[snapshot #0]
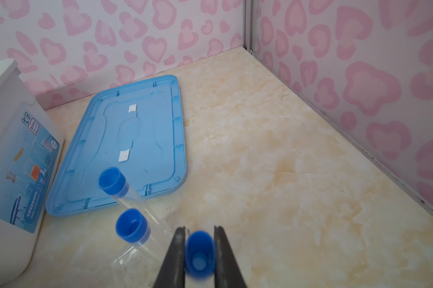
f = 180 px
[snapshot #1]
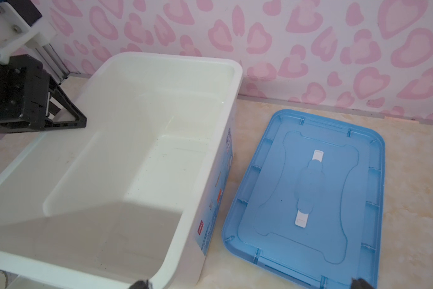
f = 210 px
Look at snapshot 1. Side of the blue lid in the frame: right.
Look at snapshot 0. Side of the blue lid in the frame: left.
